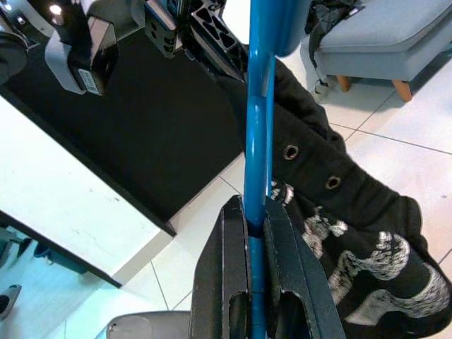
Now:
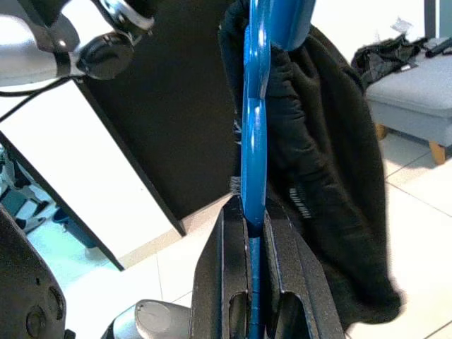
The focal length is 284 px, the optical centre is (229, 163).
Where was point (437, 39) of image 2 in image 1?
out of view
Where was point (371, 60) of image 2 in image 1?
[317, 11]
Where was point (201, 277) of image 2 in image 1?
on the gripper
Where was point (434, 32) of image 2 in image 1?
out of view
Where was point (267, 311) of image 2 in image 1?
on the gripper
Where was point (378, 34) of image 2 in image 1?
out of view
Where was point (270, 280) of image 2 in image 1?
on the gripper
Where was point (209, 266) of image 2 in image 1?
on the gripper
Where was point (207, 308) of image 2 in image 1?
on the gripper
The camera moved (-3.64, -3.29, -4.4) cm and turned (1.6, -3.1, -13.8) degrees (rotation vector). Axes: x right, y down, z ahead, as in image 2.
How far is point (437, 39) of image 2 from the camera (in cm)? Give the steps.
Match in image 1: out of view, so can't triangulate
Estimated depth ~ 100.0 cm
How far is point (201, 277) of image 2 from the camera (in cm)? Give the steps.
Match in image 1: it moves with the camera, so can't triangulate
Estimated depth ~ 7.0 cm
